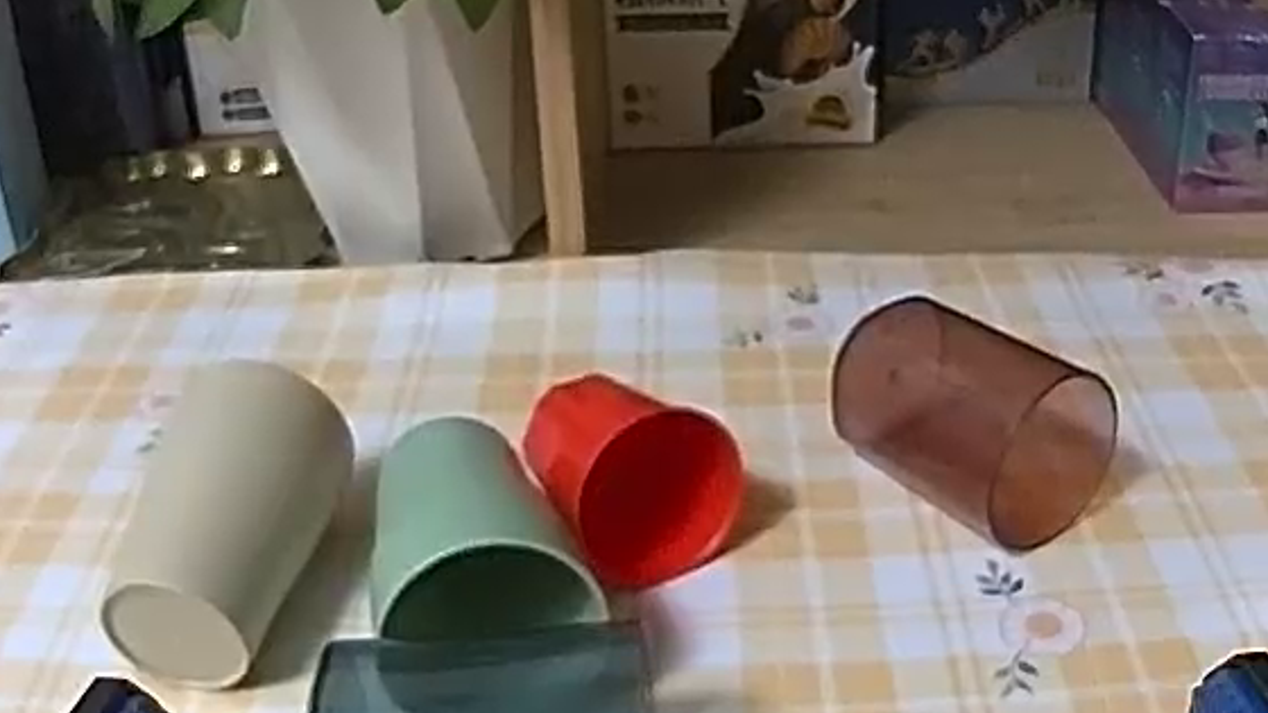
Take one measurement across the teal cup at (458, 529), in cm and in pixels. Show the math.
True size ≈ 5.8 cm
Endpoints: (375, 536), (560, 521)
Size in pixels = sqrt((560 - 375)^2 + (536 - 521)^2) = 186 px
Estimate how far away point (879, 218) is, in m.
0.802
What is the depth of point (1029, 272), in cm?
68.4
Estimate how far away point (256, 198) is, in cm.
86.5
